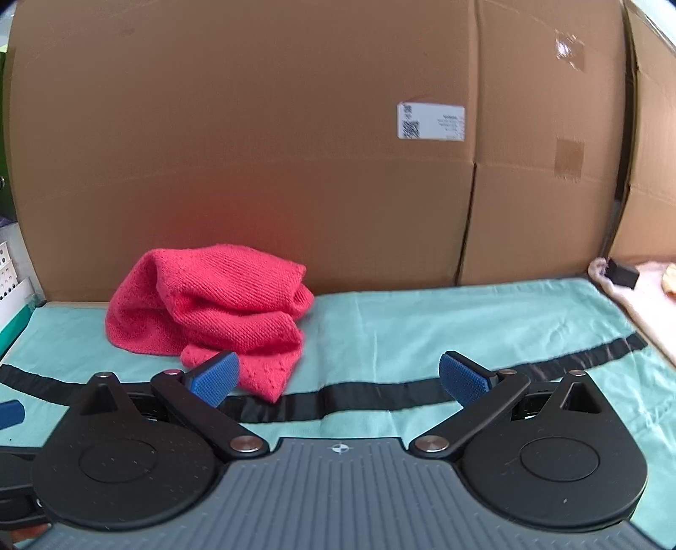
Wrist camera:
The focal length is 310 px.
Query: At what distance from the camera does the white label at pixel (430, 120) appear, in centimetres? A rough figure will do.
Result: Its depth is about 33 centimetres.
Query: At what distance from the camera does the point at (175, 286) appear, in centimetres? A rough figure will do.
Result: Its depth is about 26 centimetres.
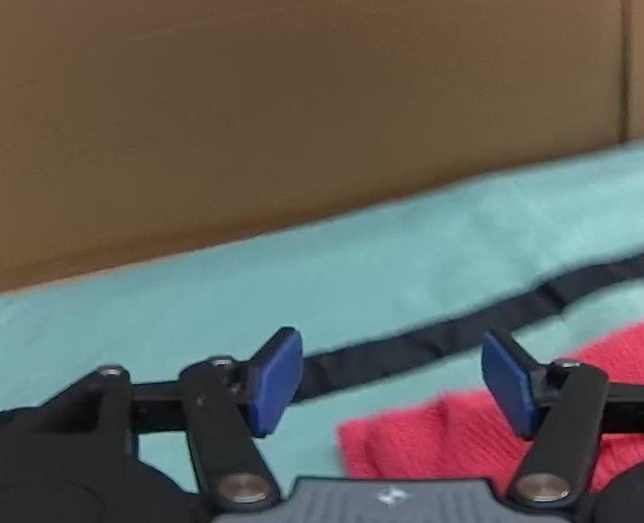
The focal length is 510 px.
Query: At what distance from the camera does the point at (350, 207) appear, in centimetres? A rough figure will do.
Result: Its depth is about 42 centimetres.
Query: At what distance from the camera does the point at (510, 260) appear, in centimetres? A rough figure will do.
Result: Its depth is about 31 centimetres.
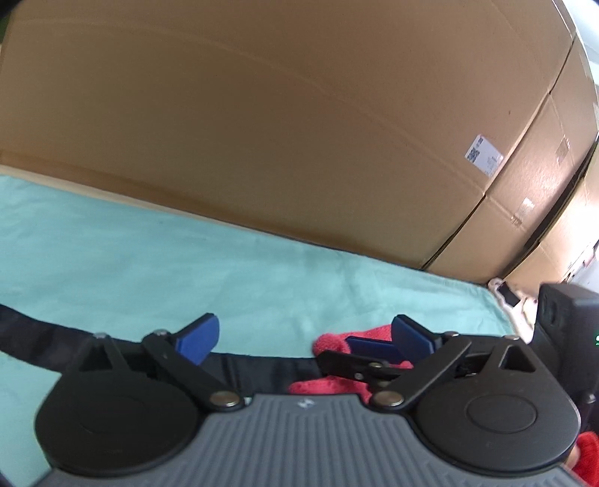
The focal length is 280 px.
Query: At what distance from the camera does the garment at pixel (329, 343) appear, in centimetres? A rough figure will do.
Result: Its depth is about 22 centimetres.
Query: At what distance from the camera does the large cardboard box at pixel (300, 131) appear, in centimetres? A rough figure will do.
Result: Its depth is about 25 centimetres.
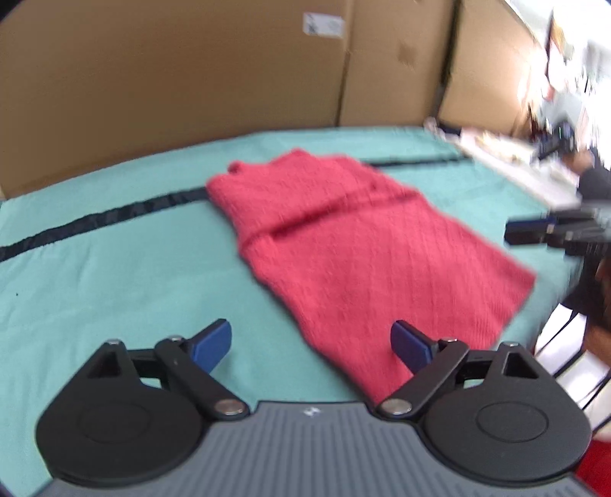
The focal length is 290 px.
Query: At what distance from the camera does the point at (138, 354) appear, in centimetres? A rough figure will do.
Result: Its depth is about 8 centimetres.
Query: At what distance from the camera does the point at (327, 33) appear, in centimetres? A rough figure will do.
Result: Its depth is about 40 centimetres.
